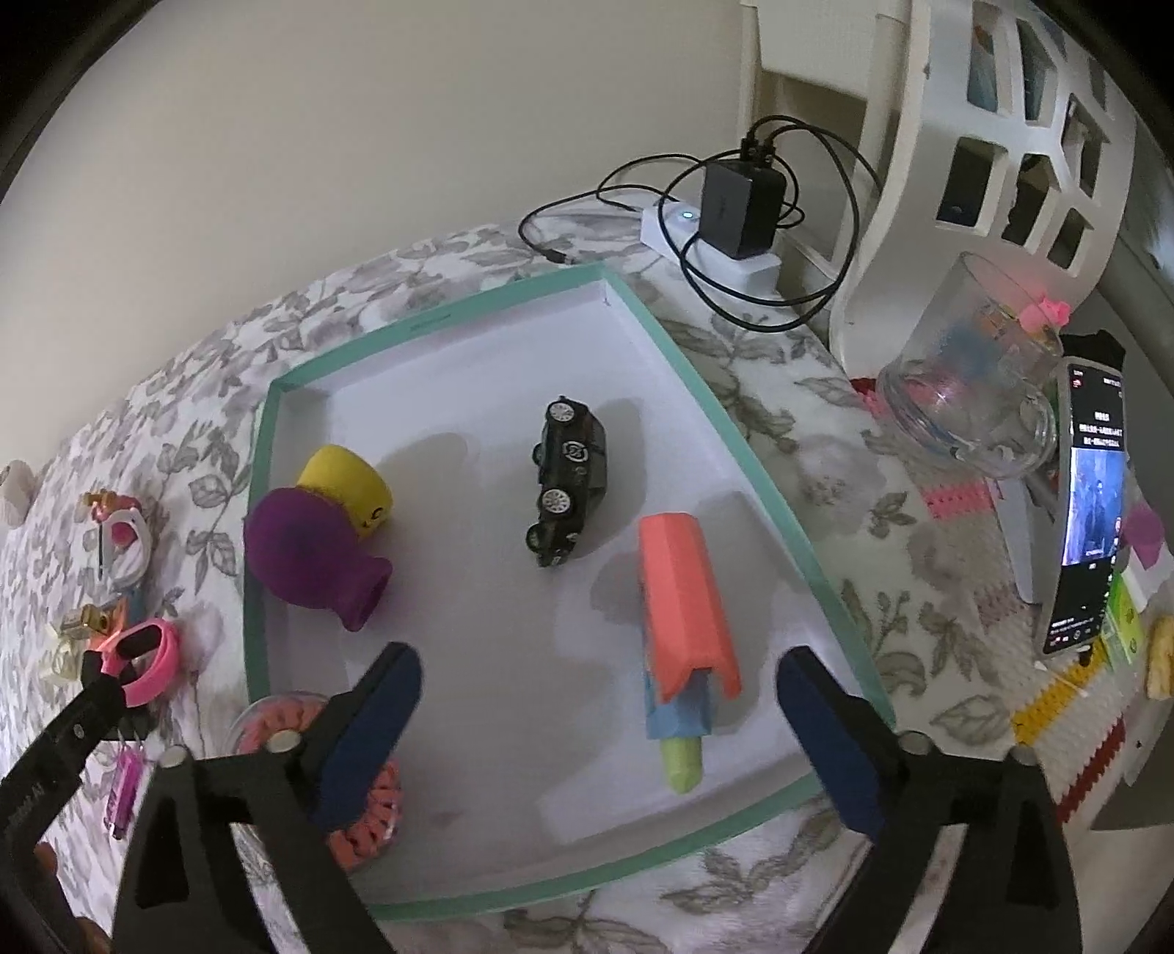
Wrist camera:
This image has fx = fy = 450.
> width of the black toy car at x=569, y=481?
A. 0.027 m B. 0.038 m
A
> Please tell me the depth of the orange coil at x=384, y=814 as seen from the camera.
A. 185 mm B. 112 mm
B
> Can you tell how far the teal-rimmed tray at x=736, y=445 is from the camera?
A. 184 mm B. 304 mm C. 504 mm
A
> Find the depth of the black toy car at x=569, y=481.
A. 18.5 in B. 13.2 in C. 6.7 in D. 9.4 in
C
